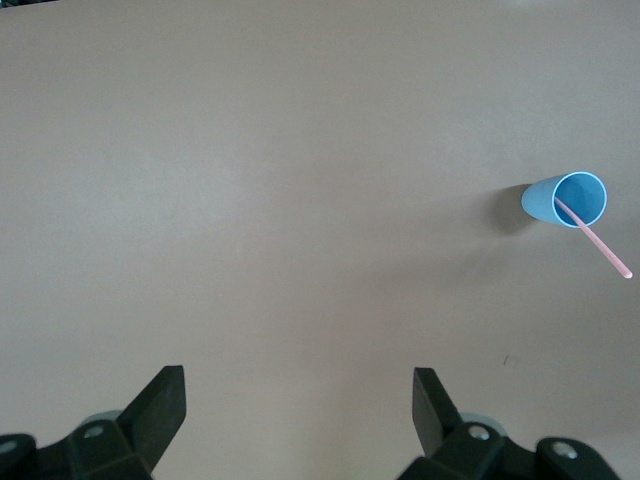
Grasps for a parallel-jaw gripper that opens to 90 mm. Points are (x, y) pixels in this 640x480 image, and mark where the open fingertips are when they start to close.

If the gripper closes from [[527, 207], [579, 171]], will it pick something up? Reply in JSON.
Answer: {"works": true}

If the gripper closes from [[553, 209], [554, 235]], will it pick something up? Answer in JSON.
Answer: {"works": false, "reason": "slips"}

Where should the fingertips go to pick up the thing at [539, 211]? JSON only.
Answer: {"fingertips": [[543, 174], [560, 230]]}

